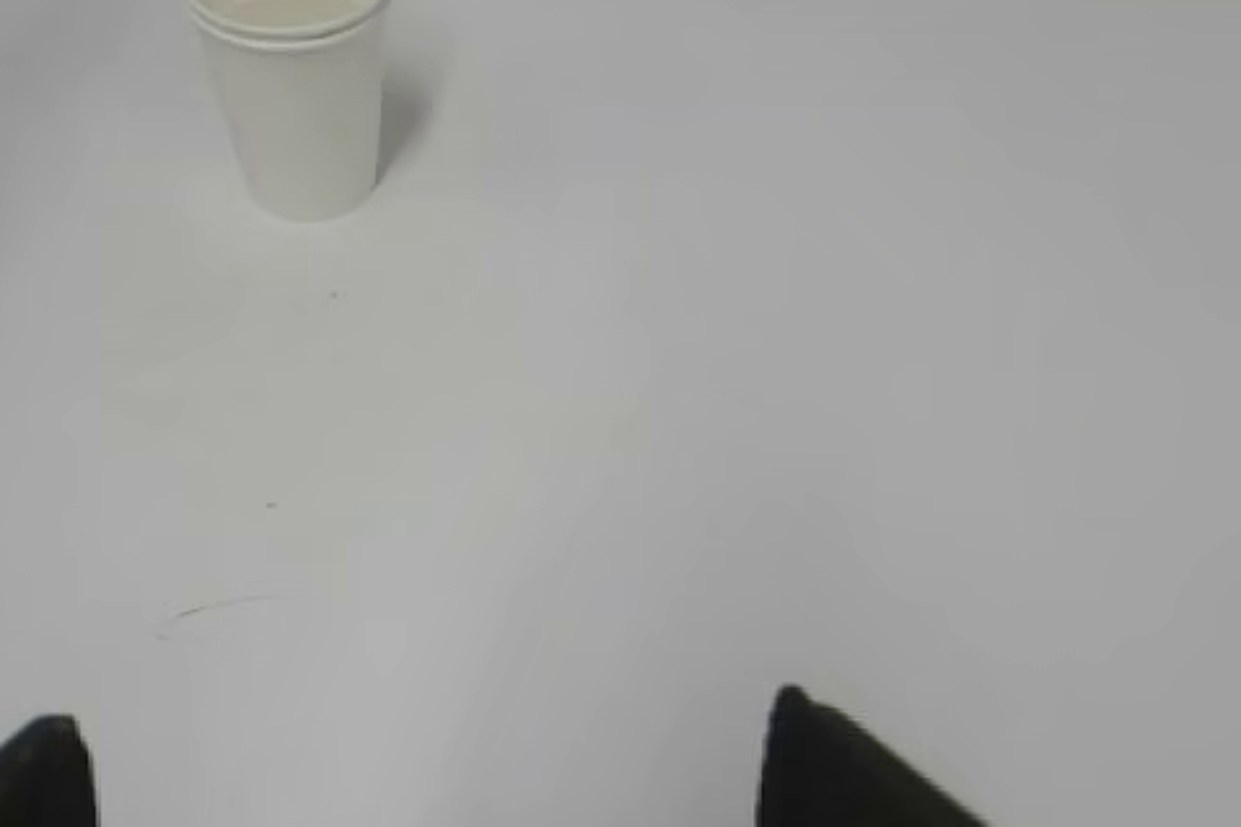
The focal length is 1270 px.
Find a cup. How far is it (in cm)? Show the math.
Pixel: (291, 27)
Endpoints: (216, 88), (382, 88)
Span in the image = 382 − 216 = 166 px
Actual span ≈ 5.9 cm
Distance = focal length × actual span / span in the image = 1270 × 5.9 / 166 = 45.1 cm
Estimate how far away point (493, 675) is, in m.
0.39
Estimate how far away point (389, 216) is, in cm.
49.9
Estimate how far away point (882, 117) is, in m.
0.53
